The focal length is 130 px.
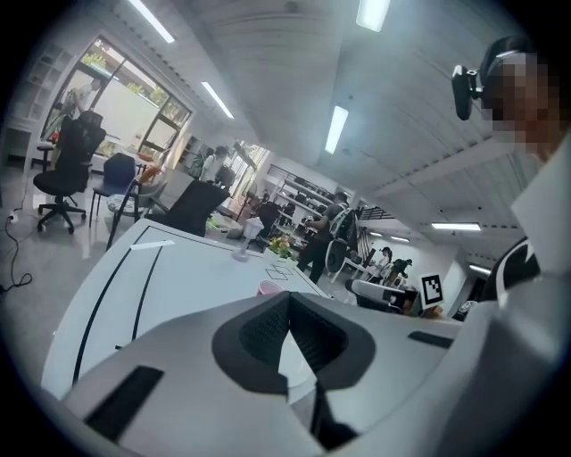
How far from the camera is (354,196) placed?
3735 millimetres

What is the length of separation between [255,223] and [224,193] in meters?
0.888

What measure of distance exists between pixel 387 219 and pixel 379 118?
370.4 centimetres

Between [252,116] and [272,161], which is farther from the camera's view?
[272,161]

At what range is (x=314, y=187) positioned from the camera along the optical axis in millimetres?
3552

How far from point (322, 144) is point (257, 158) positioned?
2393 millimetres

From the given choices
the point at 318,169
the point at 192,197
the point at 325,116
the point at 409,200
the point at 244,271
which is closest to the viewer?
the point at 244,271

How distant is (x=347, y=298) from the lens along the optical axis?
2.787 metres

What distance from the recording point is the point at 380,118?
1361 millimetres

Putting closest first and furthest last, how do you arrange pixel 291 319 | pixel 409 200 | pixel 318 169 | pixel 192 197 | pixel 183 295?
1. pixel 291 319
2. pixel 183 295
3. pixel 192 197
4. pixel 409 200
5. pixel 318 169

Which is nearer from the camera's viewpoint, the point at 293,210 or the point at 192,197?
the point at 192,197

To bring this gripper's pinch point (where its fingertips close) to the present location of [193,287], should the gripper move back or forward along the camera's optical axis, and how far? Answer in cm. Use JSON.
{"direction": "forward", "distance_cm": 16.5}

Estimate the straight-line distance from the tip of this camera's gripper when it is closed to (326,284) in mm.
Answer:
3352

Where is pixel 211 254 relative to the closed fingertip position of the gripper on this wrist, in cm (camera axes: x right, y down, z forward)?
(-29.0, 4.5, 34.4)

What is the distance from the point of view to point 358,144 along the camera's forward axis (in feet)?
6.946

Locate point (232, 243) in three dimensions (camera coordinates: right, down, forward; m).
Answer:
(-1.077, 0.292, 2.514)

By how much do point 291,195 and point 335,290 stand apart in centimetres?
269.9

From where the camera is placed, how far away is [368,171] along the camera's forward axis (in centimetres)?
274.7

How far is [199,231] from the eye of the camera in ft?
4.114

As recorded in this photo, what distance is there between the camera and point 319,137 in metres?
2.489

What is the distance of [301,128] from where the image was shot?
2484 mm

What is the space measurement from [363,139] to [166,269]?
287.4 centimetres

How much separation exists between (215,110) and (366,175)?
440.5 cm

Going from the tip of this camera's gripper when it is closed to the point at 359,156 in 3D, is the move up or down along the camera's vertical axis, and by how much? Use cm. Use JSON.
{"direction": "up", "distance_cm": 153.8}

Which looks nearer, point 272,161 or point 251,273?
point 251,273

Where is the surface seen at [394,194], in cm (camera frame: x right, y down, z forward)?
(266.0, -85.0, 279.9)

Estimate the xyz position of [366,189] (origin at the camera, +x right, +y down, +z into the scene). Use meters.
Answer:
(2.335, -1.151, 3.621)
